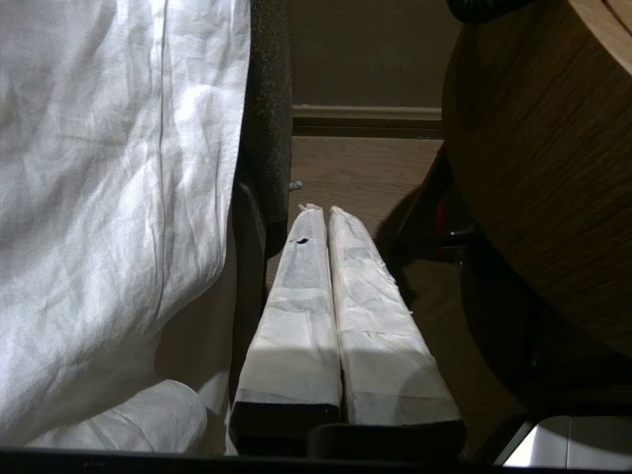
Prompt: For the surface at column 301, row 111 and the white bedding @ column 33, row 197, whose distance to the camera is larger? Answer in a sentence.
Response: Seen from the camera, of the surface at column 301, row 111 and the white bedding @ column 33, row 197 the further one is the surface at column 301, row 111.

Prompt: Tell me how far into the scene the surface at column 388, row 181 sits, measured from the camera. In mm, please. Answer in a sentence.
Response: The range from the camera to the surface at column 388, row 181 is 841 millimeters.

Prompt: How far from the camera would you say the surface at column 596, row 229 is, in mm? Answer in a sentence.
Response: Relative to the camera, the surface at column 596, row 229 sits at a depth of 220 millimeters.

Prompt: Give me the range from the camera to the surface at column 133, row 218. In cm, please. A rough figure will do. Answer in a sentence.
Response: The surface at column 133, row 218 sits 16 centimeters from the camera.

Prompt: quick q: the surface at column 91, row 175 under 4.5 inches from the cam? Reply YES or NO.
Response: NO.

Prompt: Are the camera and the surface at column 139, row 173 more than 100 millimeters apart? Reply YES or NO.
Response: YES.

